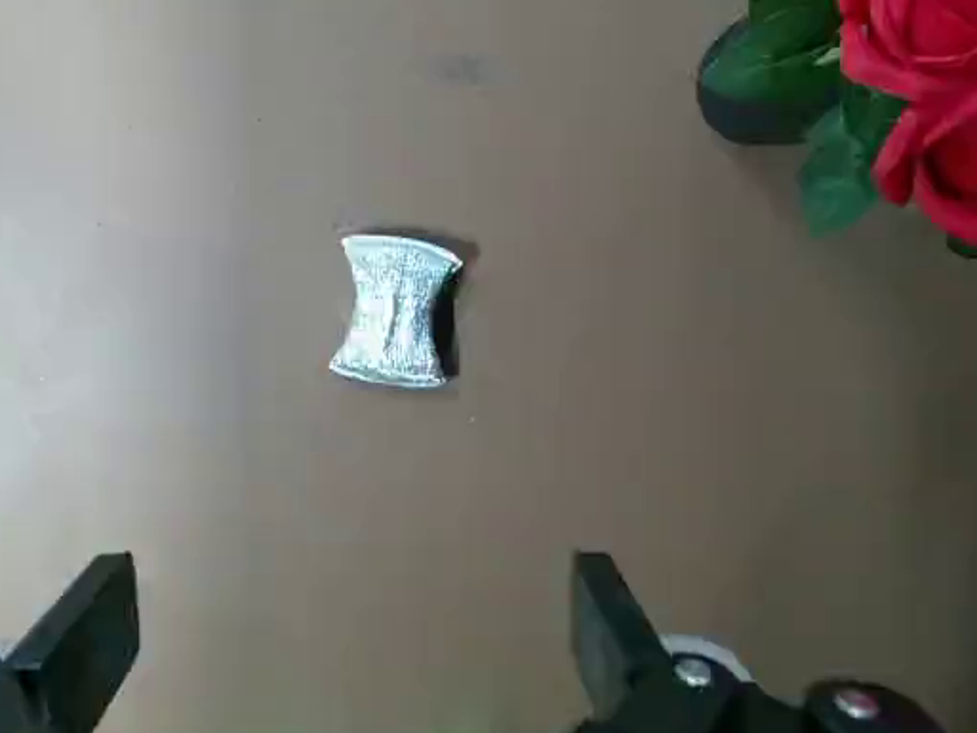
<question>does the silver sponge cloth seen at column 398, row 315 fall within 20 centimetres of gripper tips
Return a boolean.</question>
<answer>False</answer>
